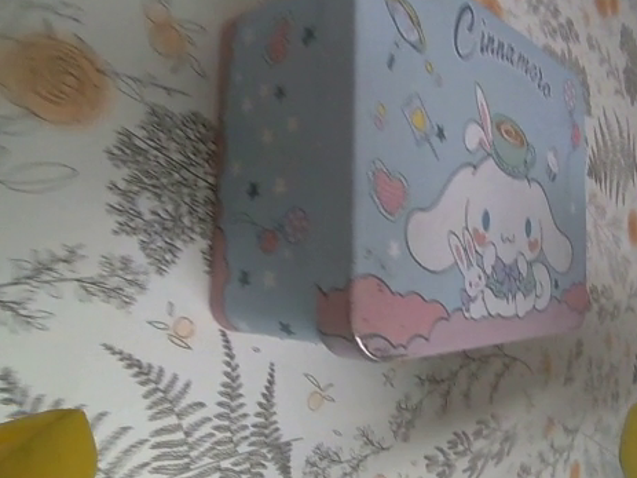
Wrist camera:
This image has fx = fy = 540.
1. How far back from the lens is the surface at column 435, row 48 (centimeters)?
17.6 centimeters
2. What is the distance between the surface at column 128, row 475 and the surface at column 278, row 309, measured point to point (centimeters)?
7.5 centimeters
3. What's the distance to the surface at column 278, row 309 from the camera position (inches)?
6.7 inches
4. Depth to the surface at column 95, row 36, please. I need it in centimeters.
17.6 centimeters
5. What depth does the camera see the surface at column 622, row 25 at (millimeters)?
562 millimeters
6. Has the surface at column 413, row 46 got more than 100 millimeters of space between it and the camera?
Yes
